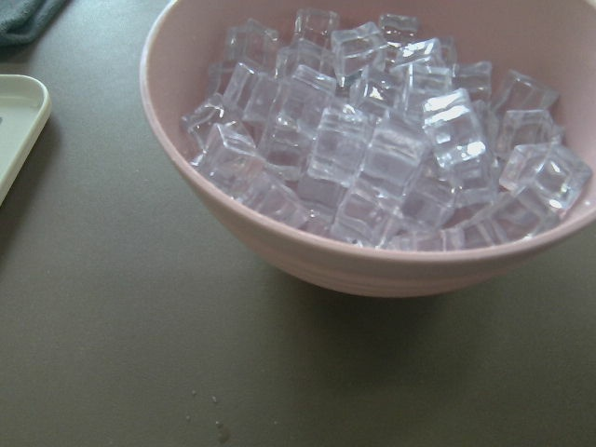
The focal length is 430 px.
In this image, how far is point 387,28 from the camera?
233 millimetres

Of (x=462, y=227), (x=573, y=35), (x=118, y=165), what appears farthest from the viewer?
(x=118, y=165)

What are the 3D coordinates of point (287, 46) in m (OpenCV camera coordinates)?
(-0.006, -0.094, 0.226)

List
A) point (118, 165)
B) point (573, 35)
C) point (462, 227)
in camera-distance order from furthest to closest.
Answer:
point (118, 165) > point (573, 35) > point (462, 227)

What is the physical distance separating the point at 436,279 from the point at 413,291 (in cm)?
1.6

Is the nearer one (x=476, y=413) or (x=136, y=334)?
(x=476, y=413)

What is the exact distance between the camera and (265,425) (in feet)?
0.616

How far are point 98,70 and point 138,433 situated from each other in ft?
0.844

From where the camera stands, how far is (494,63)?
0.761 feet

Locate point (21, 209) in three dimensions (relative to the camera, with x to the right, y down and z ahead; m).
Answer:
(-0.161, -0.009, 0.251)

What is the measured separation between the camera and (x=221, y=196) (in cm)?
13.1

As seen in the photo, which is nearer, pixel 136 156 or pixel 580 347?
pixel 580 347

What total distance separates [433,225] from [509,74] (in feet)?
0.322

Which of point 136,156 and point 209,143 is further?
point 136,156

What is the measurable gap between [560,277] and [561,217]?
72 mm

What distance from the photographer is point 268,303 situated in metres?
0.218

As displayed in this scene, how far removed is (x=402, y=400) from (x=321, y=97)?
14.1 cm

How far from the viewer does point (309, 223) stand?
0.177 m

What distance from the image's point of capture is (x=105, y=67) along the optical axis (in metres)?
0.322

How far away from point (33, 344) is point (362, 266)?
0.173m

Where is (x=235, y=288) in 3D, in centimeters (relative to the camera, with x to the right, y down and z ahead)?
(-3.3, 3.2, 22.3)

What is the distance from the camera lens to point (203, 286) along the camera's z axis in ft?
0.735

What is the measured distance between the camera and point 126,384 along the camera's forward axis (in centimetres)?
19.8
